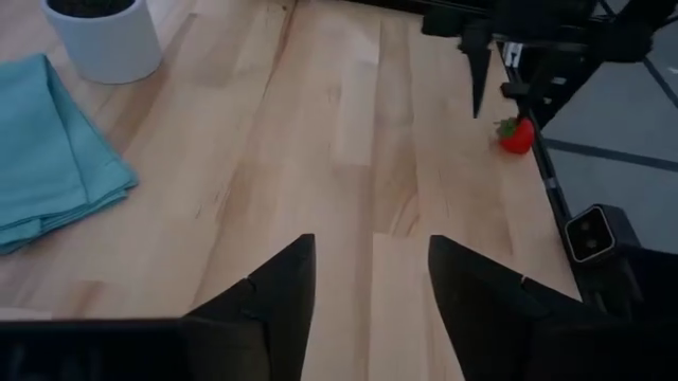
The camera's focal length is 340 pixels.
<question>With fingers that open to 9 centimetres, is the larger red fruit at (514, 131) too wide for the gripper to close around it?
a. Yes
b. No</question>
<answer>b.</answer>
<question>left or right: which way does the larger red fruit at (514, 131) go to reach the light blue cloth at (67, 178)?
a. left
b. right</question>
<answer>a.</answer>
